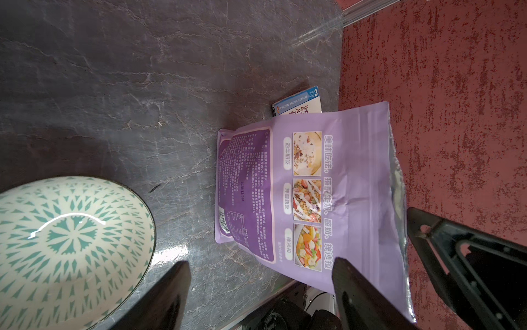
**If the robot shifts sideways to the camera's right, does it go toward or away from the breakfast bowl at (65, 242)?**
away from

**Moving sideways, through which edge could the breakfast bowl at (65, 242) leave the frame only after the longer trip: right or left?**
right

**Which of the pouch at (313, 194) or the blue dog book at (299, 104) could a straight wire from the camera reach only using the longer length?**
the blue dog book

